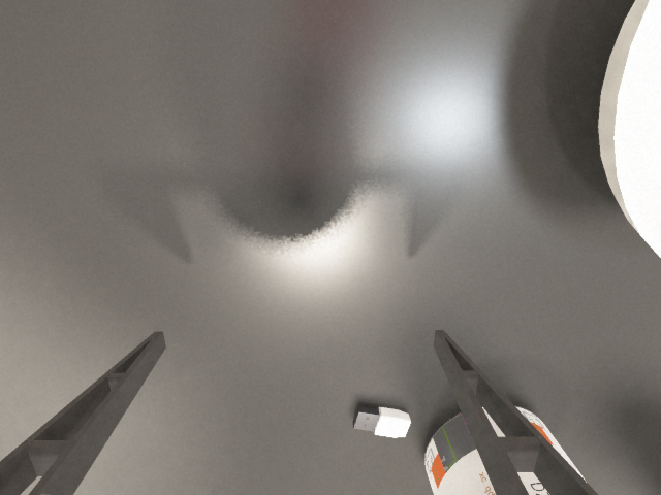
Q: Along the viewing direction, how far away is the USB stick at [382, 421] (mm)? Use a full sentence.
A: Judging by eye, the USB stick at [382, 421] is 205 mm from the camera.
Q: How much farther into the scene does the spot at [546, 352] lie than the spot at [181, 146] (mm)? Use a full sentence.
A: The spot at [546, 352] is more remote from the camera than the spot at [181, 146] by 46 mm.
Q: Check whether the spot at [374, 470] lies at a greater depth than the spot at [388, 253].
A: Yep
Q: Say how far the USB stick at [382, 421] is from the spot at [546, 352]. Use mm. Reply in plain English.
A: Straight-line distance, the USB stick at [382, 421] to the spot at [546, 352]: 96 mm.
